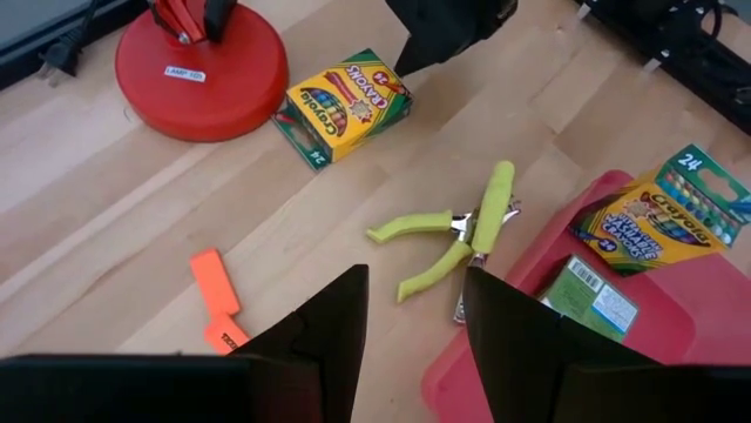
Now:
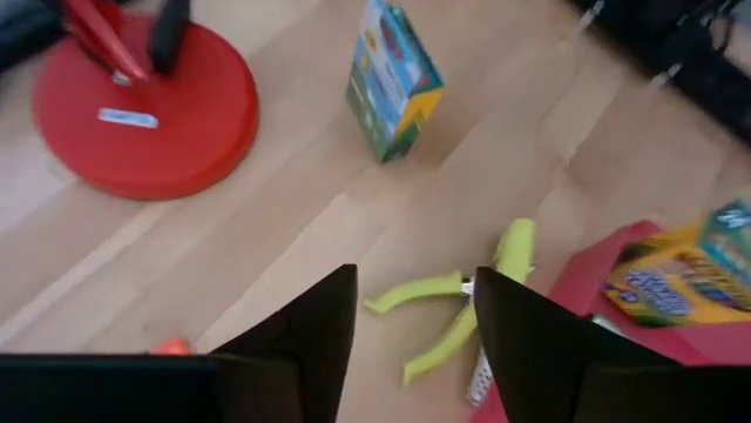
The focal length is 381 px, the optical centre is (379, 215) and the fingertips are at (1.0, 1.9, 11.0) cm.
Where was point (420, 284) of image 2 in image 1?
[416, 219]
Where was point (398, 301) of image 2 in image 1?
[396, 231]
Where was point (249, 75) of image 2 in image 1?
[282, 47]
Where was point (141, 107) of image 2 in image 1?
[196, 66]
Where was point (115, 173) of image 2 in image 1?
[173, 115]
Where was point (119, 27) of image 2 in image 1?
[185, 0]
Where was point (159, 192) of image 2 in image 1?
[204, 134]
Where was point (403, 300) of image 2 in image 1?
[400, 230]
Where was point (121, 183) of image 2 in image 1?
[175, 124]
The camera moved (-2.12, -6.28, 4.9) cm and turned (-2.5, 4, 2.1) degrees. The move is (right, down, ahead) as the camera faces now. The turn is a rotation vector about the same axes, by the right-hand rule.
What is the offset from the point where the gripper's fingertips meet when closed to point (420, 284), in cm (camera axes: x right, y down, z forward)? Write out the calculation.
Same point in image 1: (416, 219)
Lens distortion: small
Without the rotation = (416, 219) rotated by (2.5, -4, -2.1) degrees = (389, 202)
Disparity in y = 202 − 284 = -82 px
Pixels from centre = 202 − 215 = -13 px
Depth = (focal length × move down − pixels from centre × move ahead) / disparity = (381 × (-6.28) − (-13) × 4.9) / (-82) = (-2392.68 − (-63.7)) / (-82) = -2328.98 / (-82) = 28.4 cm
Right of the camera = (x − centre x) × depth / focal length = (420 − 379) × 28.4 / 381 = 3.1 cm
Down from the camera = (y − centre y) × depth / focal length = (284 − 215) × 28.4 / 381 = 5.1 cm
Offset = (right, down, depth) − fingertips = (3.1, 5.1, 28.4) − (1.0, 1.9, 11.0) = (2.1, 3.2, 17.4) cm
Would closing now pinch that exact spot? no
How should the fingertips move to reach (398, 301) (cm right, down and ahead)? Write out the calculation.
Same point in image 1: (396, 231)
Lens distortion: small
Without the rotation = (396, 231) rotated by (2.5, -4, -2.1) degrees = (370, 214)
Disparity in y = 214 − 301 = -87 px
Pixels from centre = 214 − 215 = -1 px
Depth = (focal length × move down − pixels from centre × move ahead) / disparity = (381 × (-6.28) − (-1) × 4.9) / (-87) = (-2392.68 − (-4.9)) / (-87) = -2387.78 / (-87) = 27.4 cm
Right of the camera = (x − centre x) × depth / focal length = (398 − 379) × 27.4 / 381 = 1.4 cm
Down from the camera = (y − centre y) × depth / focal length = (301 − 215) × 27.4 / 381 = 6.2 cm
Offset = (right, down, depth) − fingertips = (1.4, 6.2, 27.4) − (1.0, 1.9, 11.0) = (0.4, 4.3, 16.4) cm
Would closing now pinch that exact spot? no
